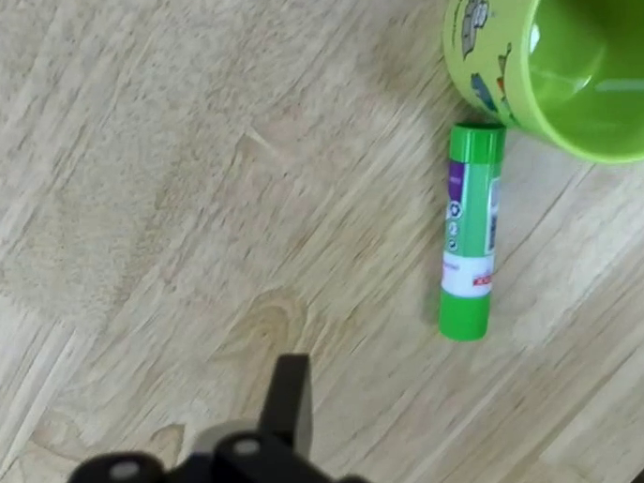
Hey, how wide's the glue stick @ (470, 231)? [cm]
2.4 centimeters
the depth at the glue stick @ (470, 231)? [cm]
32.9 centimeters
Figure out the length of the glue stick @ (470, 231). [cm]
10.8 centimeters
